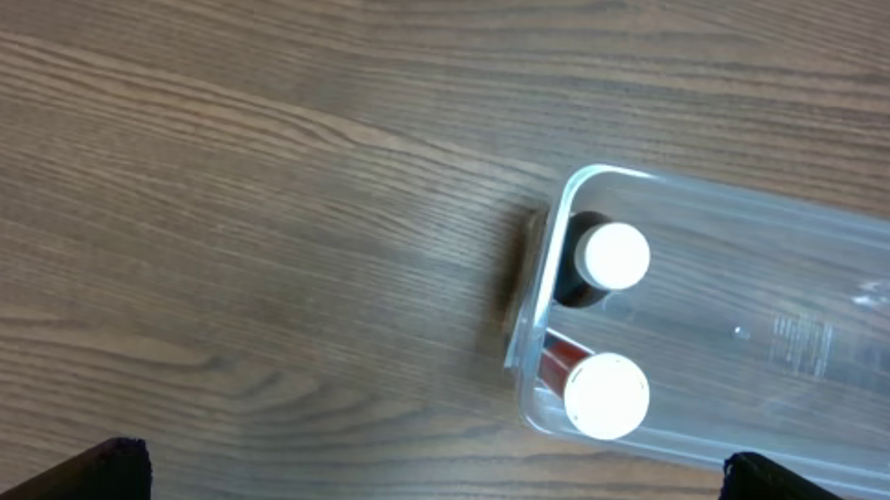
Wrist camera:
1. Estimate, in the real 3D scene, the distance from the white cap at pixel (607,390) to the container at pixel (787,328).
22.1 cm.
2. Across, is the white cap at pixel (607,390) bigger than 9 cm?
No.
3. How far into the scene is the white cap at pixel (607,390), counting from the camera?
23.6 cm.
